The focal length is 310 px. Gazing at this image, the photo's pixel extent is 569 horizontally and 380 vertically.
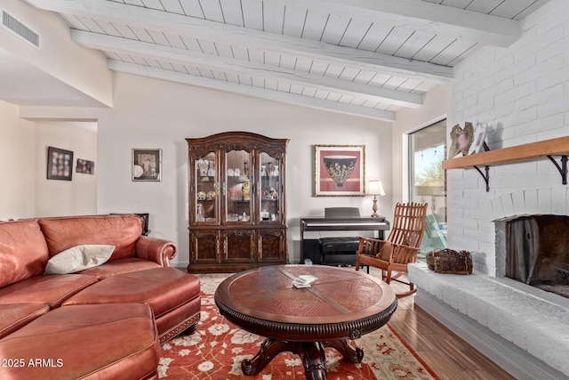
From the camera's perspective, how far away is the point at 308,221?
4461 millimetres

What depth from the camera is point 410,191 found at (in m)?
4.66

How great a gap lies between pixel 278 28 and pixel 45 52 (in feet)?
8.01

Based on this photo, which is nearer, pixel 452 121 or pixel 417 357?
pixel 417 357

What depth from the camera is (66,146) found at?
5.64 m

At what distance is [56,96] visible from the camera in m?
4.14

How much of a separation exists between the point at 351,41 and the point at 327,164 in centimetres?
226

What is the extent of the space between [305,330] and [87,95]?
13.9 feet

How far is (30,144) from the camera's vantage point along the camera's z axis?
191 inches

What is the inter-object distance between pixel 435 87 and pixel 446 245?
1850 mm

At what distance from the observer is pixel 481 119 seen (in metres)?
2.71

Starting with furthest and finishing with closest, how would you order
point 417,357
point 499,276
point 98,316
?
1. point 499,276
2. point 417,357
3. point 98,316

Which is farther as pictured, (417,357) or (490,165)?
(490,165)

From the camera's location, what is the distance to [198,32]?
2881 mm

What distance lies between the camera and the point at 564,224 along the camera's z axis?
6.90 feet

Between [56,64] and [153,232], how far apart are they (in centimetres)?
249

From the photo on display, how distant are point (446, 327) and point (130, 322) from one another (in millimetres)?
2366

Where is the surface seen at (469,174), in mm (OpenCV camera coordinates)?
(1693, -138, 2859)

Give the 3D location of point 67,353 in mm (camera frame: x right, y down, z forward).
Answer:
(-875, 659, 1261)

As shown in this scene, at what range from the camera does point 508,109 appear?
2393 millimetres

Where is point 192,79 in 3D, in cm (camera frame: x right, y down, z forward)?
(-135, -161, 458)

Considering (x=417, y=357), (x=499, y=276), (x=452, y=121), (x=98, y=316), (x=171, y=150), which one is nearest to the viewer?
(x=98, y=316)

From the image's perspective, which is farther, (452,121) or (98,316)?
(452,121)
